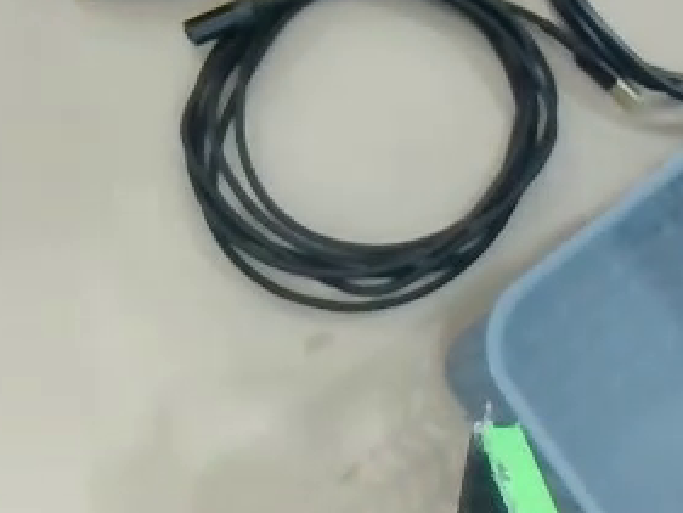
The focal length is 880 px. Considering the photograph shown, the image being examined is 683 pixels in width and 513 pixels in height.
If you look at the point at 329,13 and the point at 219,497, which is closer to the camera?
the point at 219,497

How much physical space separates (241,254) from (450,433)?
12.0 cm

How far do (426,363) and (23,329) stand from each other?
17.8 centimetres

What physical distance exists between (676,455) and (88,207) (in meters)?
0.290

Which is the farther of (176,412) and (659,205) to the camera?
(659,205)

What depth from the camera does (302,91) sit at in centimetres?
40.1

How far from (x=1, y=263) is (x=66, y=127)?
6.9 centimetres

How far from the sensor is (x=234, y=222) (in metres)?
0.378

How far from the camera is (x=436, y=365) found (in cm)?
38.6

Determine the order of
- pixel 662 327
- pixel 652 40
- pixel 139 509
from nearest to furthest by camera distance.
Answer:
1. pixel 139 509
2. pixel 662 327
3. pixel 652 40

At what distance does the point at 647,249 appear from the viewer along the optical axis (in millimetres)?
396

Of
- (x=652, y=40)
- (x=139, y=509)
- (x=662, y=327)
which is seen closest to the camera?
(x=139, y=509)

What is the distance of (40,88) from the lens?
0.390 m

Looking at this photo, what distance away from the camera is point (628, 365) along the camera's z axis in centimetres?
38.7

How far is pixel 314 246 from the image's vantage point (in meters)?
0.379

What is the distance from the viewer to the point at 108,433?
0.368m

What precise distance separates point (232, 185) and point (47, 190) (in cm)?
8.5

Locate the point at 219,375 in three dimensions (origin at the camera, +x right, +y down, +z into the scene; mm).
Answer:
(-52, 51, 376)

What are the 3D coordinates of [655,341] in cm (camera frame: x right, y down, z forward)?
(14.4, 4.0, 39.0)

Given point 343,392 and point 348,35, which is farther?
point 348,35

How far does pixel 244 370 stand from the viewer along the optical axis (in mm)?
378

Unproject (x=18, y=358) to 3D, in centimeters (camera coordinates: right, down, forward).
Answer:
(-14.1, 4.6, 36.9)

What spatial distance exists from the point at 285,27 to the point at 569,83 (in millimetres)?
140
